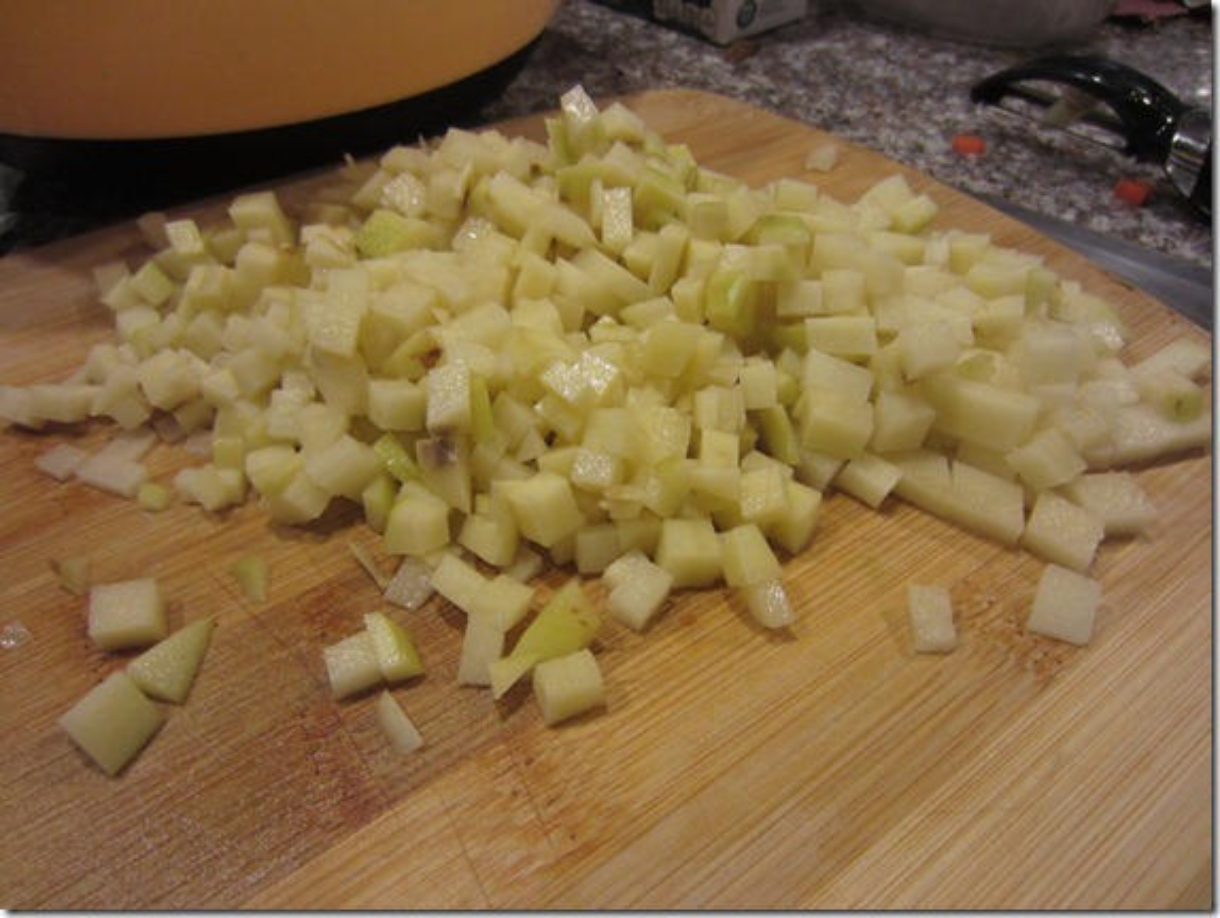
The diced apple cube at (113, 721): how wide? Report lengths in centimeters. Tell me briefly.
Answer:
Around 1.1 centimetres across.
